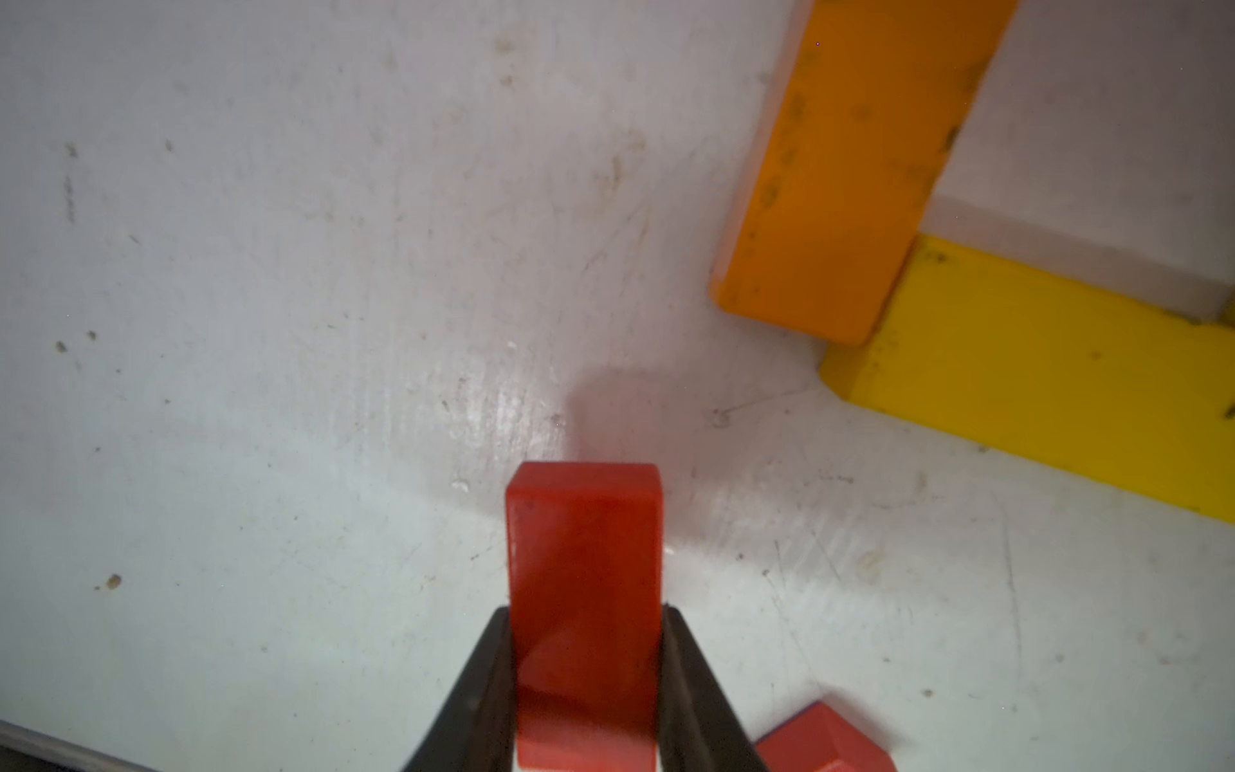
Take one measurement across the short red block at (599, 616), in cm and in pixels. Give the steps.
True size ≈ 2.9 cm
Edges: (511, 616), (660, 616)
Apparent size = 660 - 511 = 149 px
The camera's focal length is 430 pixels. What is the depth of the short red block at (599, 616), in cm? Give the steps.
Distance from the camera = focal length × true size / apparent size = 430 × 2.9 / 149 = 8.4 cm
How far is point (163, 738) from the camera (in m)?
0.17
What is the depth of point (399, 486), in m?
0.12
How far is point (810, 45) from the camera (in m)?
0.07
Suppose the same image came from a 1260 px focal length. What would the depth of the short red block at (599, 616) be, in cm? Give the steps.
Distance from the camera = focal length × true size / apparent size = 1260 × 2.9 / 149 = 24.5 cm
